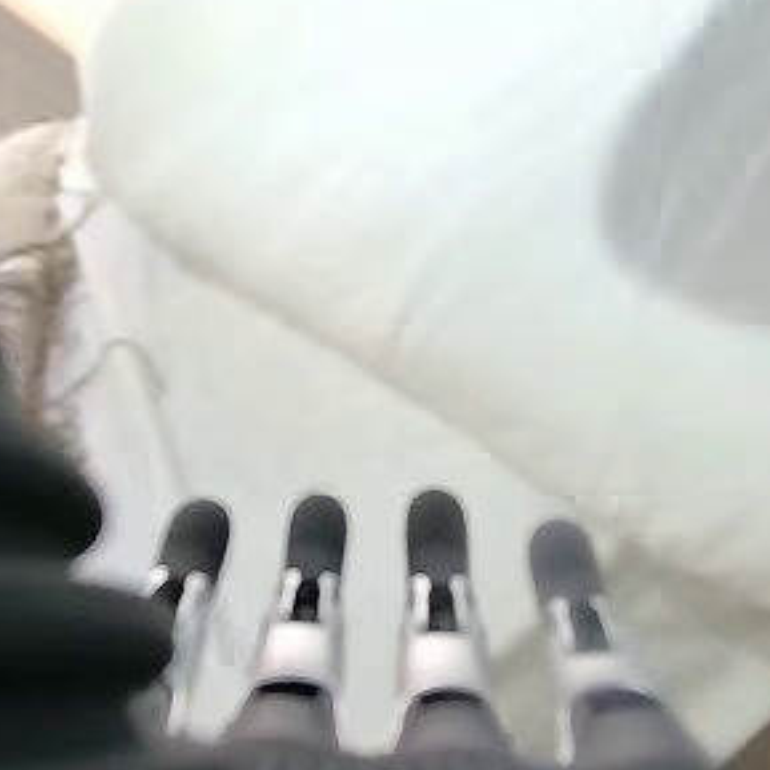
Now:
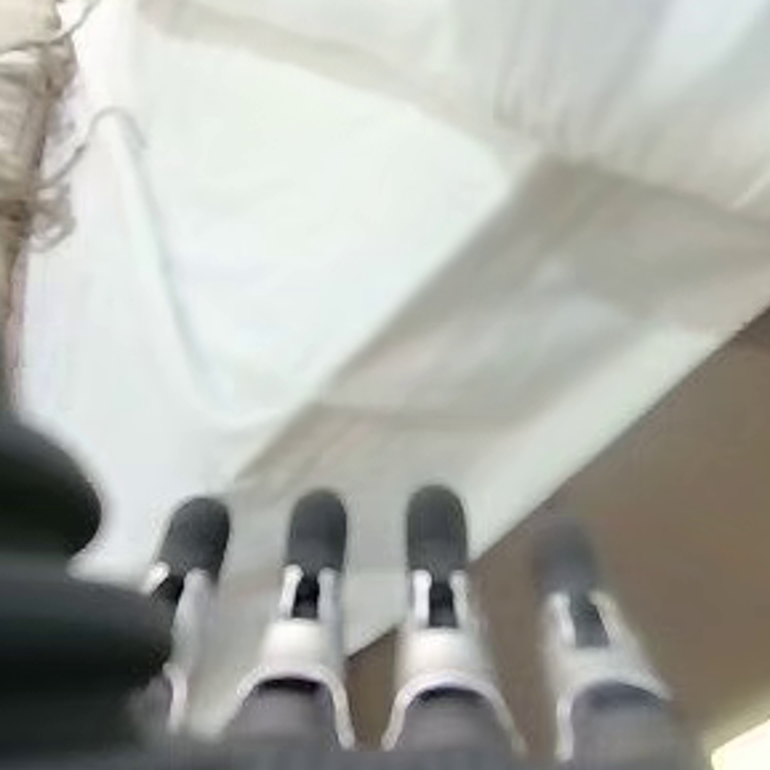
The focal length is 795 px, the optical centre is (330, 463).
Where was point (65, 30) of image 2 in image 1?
[65, 226]
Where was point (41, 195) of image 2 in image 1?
[48, 411]
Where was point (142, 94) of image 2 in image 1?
[157, 328]
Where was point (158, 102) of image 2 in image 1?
[178, 346]
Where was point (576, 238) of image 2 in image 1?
[663, 602]
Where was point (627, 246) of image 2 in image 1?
[713, 605]
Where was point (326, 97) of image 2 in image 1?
[375, 407]
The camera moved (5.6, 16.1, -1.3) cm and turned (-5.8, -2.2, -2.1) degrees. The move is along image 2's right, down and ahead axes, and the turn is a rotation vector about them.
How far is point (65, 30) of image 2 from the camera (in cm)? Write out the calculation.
Match in image 1: (65, 226)
Lens distortion: small
With the camera's turn undone = (65, 226) rotated by (5.8, 2.2, 2.1) degrees = (100, 129)
Shift in y = 129 - 30 = 99 px
Pixels from centre = 129 - 463 = -334 px
Depth = (focal length * move down - pixels from centre * move ahead) / shift = (795 * 16.1 - (-334) * (-1.3)) / 99 = (12799.5 - 434.2) / 99 = 12365.3 / 99 = 124.9 cm
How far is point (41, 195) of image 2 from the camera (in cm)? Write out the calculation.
Match in image 1: (48, 411)
Lens distortion: small
With the camera's turn undone = (48, 411) rotated by (5.8, 2.2, 2.1) degrees = (82, 321)
Shift in y = 321 - 195 = 126 px
Pixels from centre = 321 - 463 = -142 px
Depth = (focal length * move down - pixels from centre * move ahead) / shift = (795 * 16.1 - (-142) * (-1.3)) / 126 = (12799.5 - 184.6) / 126 = 12614.9 / 126 = 100.1 cm
